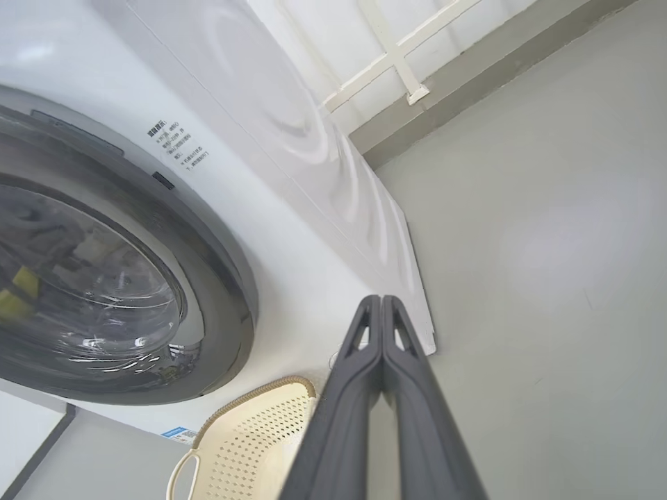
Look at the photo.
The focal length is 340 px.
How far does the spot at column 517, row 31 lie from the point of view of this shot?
In this image, the depth of the spot at column 517, row 31 is roughly 874mm.
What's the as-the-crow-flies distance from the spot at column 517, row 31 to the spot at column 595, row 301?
The straight-line distance between the spot at column 517, row 31 and the spot at column 595, row 301 is 832mm.
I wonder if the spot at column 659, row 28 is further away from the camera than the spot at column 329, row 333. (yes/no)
Yes
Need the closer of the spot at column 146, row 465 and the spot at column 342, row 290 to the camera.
Of the two, the spot at column 146, row 465 and the spot at column 342, row 290, the one nearest the camera is the spot at column 342, row 290.
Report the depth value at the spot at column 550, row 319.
Seen from the camera, the spot at column 550, row 319 lies at a depth of 439mm.
